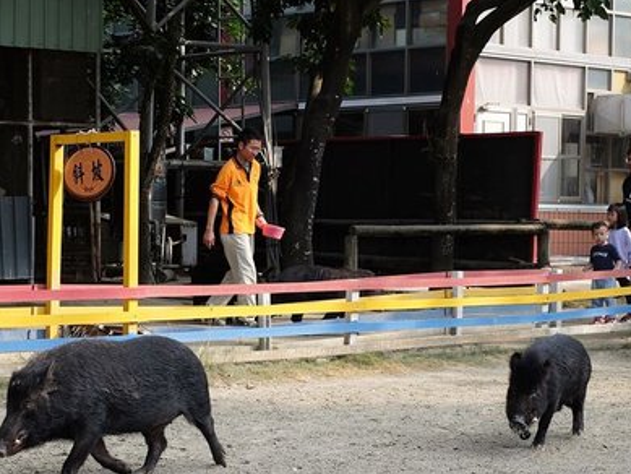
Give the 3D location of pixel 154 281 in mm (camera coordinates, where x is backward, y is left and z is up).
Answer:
(-18361, 2010, -558)

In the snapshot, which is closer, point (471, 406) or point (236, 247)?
point (471, 406)

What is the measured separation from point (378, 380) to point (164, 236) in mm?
7880

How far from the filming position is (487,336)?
14.3 meters

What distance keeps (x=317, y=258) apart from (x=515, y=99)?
7130 mm

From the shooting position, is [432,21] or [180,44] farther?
[432,21]

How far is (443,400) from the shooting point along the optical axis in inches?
435

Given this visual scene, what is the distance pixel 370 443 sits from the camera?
9045 millimetres

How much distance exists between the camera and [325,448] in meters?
8.83

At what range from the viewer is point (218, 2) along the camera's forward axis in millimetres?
23262

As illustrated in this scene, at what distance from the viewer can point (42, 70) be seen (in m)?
15.7

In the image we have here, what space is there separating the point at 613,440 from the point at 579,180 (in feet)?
62.0

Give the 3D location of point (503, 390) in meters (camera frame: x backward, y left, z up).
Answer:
(-11.62, -1.48, -1.21)

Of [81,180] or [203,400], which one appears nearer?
[203,400]

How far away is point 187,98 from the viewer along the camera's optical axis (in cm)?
2471

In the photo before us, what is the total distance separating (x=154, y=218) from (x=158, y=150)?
1.99 metres

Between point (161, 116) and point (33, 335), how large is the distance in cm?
660

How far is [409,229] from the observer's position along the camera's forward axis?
16.9 metres

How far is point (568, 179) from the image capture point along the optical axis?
27633 mm

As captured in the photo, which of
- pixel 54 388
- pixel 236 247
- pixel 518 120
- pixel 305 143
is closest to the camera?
pixel 54 388

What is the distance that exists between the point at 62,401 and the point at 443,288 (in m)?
7.75

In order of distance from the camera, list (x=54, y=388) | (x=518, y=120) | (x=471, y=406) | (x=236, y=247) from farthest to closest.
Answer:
(x=518, y=120), (x=236, y=247), (x=471, y=406), (x=54, y=388)

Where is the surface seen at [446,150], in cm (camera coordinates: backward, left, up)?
(-1902, -169, 111)
